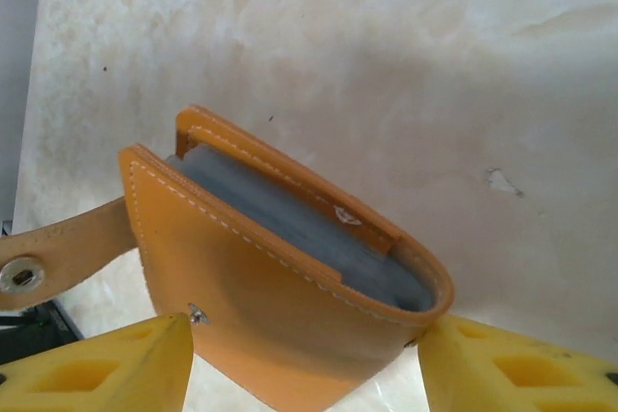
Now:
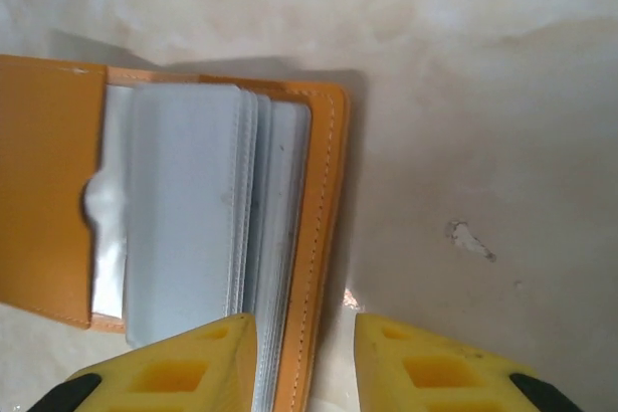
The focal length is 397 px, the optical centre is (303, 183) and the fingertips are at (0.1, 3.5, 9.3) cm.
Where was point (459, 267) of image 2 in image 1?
[495, 205]
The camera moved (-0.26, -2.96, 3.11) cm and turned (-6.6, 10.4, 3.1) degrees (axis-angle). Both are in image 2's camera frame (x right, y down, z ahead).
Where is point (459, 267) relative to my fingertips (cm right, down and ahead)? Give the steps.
Match in image 1: (495, 205)
Lens distortion: small
Without the rotation = (495, 205) rotated by (6.6, -10.4, -3.1) degrees = (412, 151)
Parallax in y = 151 − 267 = -116 px
Pixels from centre = 151 − 183 = -32 px
Depth = (focal length × move down − pixels from centre × move ahead) ÷ parallax = (397 × (-2.96) − (-32) × 3.11) ÷ (-116) = (-1175.12 − (-99.52)) ÷ (-116) = -1075.6 ÷ (-116) = 9.3 cm
Right of the camera = (x − centre x) × depth ÷ focal length = (459 − 303) × 9.3 ÷ 397 = 3.7 cm
Down from the camera = (y − centre y) × depth ÷ focal length = (267 − 183) × 9.3 ÷ 397 = 2.0 cm
From the fingertips = (right, down, depth) − fingertips = (3.7, 2.0, 9.3) − (0.1, 3.5, 9.3) = (3.6, -1.5, 0.0) cm
If I closed now, would that point be between the fingertips? maybe
